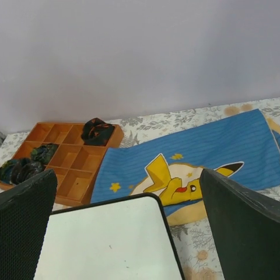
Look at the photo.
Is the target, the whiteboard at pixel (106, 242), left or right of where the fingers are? Left.
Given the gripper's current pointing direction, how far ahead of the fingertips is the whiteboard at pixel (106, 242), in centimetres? 6.5 centimetres.
